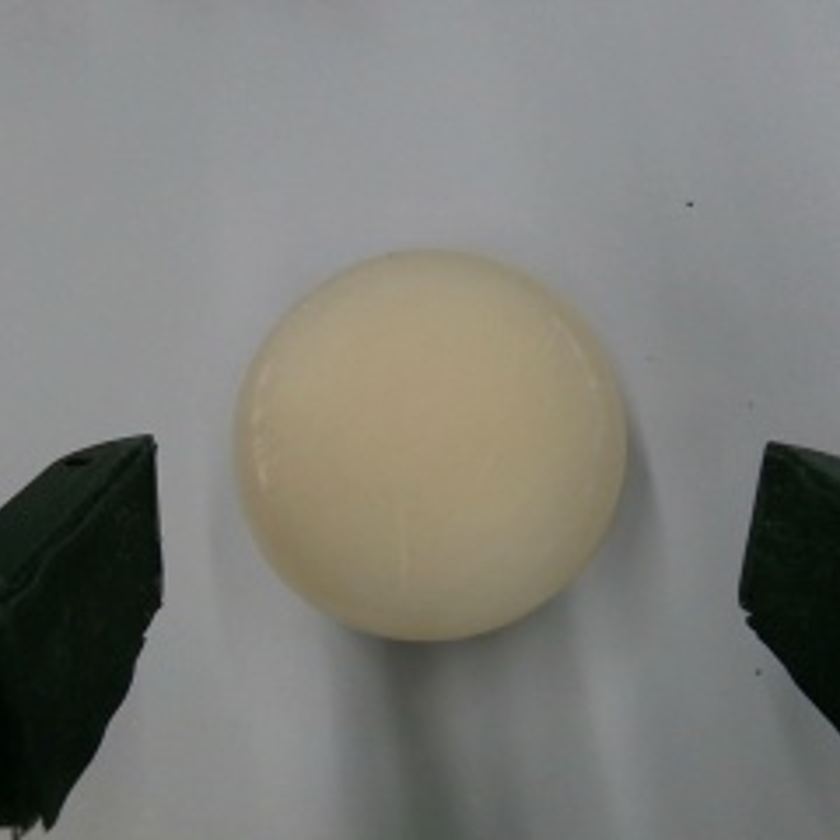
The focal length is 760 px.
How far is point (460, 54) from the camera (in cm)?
17.8
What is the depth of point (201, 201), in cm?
17.3
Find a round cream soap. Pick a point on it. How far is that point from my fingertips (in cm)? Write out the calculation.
Where the fingertips would meet: pixel (436, 464), depth: about 11.2 cm
Round cream soap: pixel (432, 442), depth: about 11.8 cm
Forward = object depth - fingertip depth = 11.8 - 11.2 = 0.6 cm
Right of the fingertips: about 0.0 cm
Down from the fingertips: about -0.3 cm
Distance = sqrt(forward^2 + right^2 + down^2) = sqrt(0.6^2 + 0.0^2 + (-0.3)^2) = 0.7 cm
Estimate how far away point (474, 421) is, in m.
0.119
